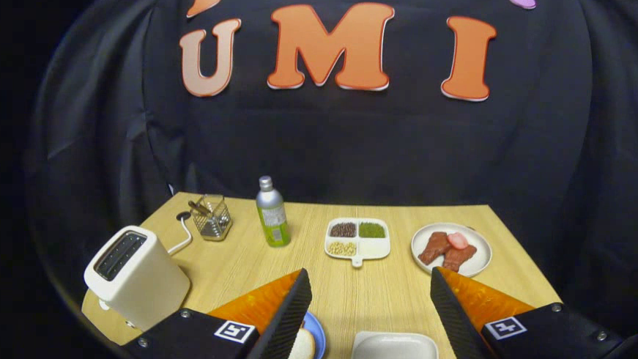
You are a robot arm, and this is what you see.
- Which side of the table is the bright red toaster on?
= The toaster is on the left side, but it is white, not bright red.
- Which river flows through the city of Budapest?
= The Danube flows through Budapest.
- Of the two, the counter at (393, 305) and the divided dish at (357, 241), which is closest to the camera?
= counter
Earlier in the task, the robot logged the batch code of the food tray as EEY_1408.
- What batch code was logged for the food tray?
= The batch code logged for the food tray was EEY_1408.
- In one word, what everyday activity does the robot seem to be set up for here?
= Cooking
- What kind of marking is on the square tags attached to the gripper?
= Black-and-white square code pattern
